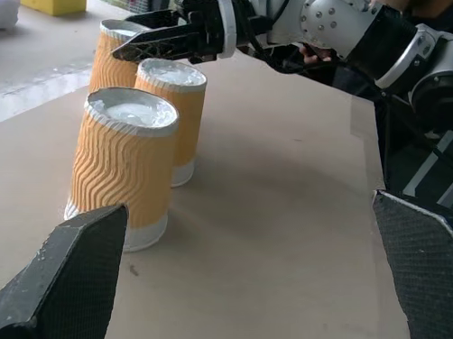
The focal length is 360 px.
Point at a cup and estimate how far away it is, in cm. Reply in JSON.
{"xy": [127, 137], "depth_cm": 19.7}
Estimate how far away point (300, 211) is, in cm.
32.0
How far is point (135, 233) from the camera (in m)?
0.231
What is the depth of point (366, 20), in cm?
31.3
